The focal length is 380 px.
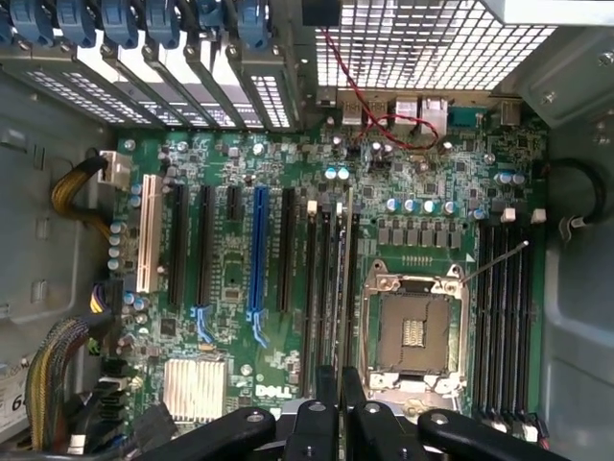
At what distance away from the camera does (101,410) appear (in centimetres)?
28.0

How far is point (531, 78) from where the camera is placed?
209mm

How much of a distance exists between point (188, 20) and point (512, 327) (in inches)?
11.00

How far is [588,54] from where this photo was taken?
0.168 meters

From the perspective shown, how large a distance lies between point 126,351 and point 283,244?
0.484ft

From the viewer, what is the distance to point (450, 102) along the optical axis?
25.6 cm

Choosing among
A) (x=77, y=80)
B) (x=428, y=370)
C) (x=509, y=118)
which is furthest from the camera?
(x=428, y=370)

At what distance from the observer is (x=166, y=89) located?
217 mm

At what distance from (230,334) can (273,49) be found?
0.199 meters

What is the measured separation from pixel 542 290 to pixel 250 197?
0.225 meters

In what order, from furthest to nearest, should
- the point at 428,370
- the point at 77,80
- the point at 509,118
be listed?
1. the point at 428,370
2. the point at 509,118
3. the point at 77,80

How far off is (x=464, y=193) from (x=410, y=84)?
0.297 ft

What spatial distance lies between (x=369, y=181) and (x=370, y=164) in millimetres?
14

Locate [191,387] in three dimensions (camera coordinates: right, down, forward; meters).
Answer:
(-0.084, 0.112, 0.275)

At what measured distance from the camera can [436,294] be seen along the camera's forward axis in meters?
0.274

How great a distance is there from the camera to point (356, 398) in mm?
111

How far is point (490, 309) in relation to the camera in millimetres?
271

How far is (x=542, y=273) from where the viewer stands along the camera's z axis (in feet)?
0.893

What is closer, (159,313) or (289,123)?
(289,123)

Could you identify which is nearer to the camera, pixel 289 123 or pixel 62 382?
pixel 62 382

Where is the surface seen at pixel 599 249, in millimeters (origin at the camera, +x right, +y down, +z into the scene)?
(174, 8, 221)

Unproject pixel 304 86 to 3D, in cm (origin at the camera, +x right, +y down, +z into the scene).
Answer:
(-0.1, -9.6, 24.6)
